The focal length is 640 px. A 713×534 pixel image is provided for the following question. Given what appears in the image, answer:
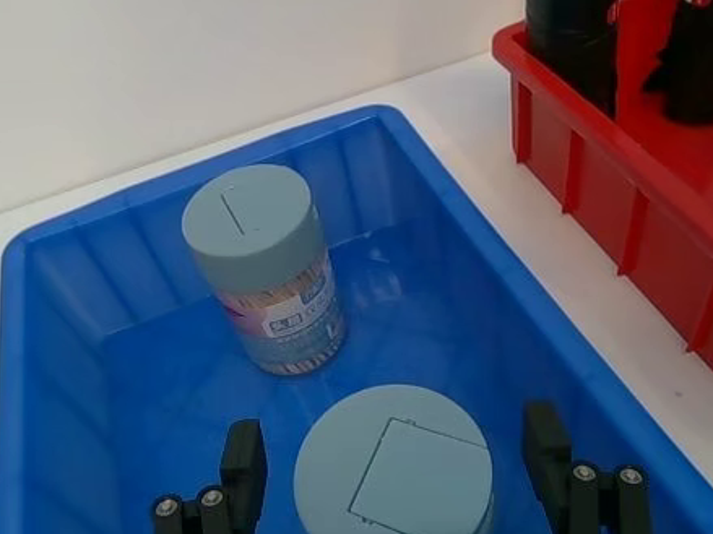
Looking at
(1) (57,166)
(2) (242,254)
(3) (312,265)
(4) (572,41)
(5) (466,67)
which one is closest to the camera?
(2) (242,254)

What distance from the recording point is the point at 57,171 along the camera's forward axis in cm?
39.3

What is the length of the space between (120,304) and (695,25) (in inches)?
12.24

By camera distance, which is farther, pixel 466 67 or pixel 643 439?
pixel 466 67

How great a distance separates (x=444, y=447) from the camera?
0.521 ft

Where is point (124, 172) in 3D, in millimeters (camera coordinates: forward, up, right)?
(408, 61, -149)

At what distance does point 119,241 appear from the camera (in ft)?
0.911

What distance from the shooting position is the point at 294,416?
26.9cm

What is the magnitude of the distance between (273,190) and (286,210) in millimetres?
13

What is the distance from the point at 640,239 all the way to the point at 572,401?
0.351 ft

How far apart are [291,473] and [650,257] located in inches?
6.75

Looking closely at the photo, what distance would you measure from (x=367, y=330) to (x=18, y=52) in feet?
0.790

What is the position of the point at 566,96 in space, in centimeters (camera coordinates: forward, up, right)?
(27.3, 7.4, 9.1)

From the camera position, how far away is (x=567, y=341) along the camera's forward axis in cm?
19.0

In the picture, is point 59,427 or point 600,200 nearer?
point 59,427

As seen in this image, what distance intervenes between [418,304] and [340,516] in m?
0.152

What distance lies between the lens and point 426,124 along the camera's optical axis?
0.393 m

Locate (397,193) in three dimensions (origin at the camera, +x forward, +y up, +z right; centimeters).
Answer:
(30.3, 3.5, 1.9)

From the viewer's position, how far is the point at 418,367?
0.900 ft

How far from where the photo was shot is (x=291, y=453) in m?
0.259

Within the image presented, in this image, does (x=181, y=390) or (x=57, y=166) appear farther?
(x=57, y=166)

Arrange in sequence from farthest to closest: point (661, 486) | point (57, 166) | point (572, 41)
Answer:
1. point (57, 166)
2. point (572, 41)
3. point (661, 486)

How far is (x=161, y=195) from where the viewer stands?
27.1cm
